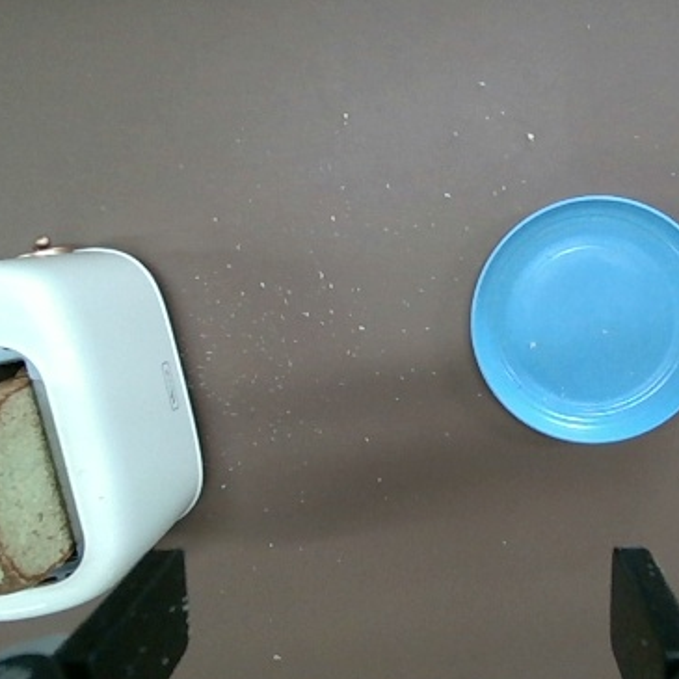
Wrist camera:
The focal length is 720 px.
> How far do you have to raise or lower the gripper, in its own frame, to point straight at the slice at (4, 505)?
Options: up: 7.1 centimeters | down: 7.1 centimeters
down: 7.1 centimeters
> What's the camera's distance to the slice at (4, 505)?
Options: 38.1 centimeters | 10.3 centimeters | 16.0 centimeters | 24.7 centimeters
38.1 centimeters
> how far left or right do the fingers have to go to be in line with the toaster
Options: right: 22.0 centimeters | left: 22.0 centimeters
left: 22.0 centimeters
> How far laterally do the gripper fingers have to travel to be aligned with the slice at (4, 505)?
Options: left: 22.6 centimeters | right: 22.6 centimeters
left: 22.6 centimeters
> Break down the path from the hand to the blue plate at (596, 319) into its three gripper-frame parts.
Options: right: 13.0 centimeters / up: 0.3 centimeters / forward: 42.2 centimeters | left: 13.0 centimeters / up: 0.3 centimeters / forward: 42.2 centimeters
right: 13.0 centimeters / up: 0.3 centimeters / forward: 42.2 centimeters
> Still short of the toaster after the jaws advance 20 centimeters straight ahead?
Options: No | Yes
Yes
